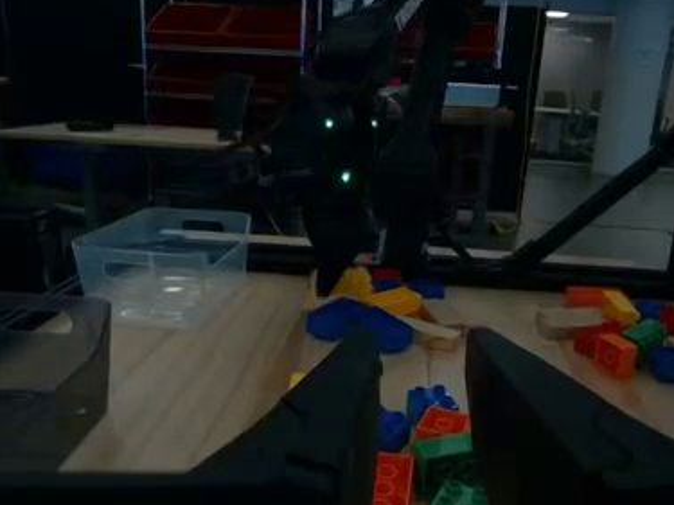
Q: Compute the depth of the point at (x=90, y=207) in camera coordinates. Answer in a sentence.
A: Judging by eye, the point at (x=90, y=207) is 137.0 inches from the camera.
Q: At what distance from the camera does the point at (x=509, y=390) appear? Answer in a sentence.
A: The estimated depth of the point at (x=509, y=390) from the camera is 3.1 inches.
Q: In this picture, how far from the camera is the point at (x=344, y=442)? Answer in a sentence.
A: The photo places the point at (x=344, y=442) at a depth of 2.5 inches.
